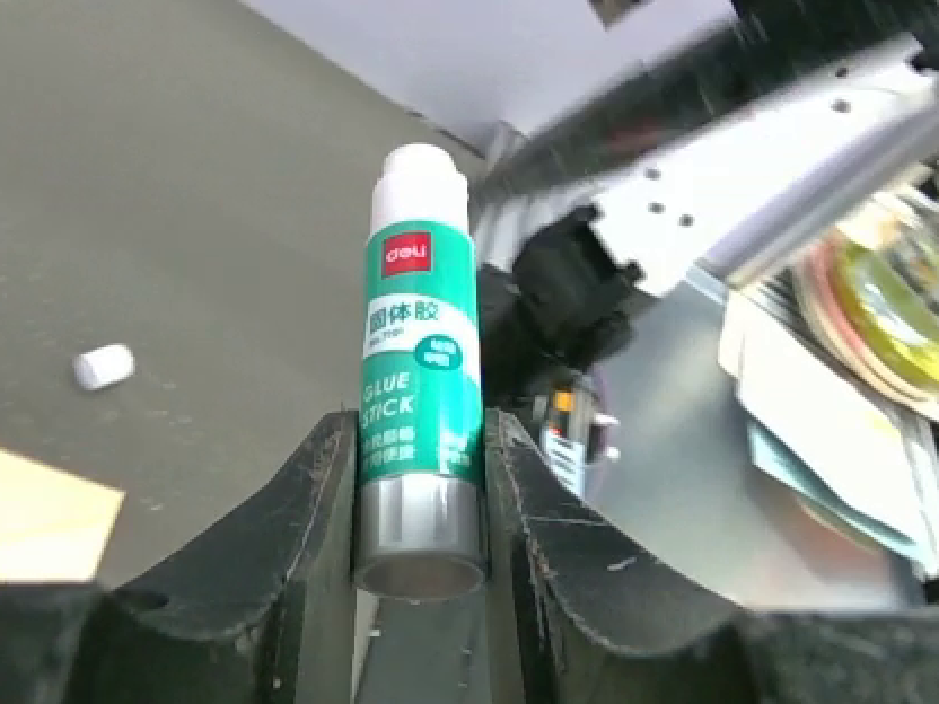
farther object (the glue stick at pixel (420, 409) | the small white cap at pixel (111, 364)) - The small white cap.
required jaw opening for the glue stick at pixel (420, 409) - 2.0 cm.
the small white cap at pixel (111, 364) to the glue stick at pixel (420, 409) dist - 37.6 cm.
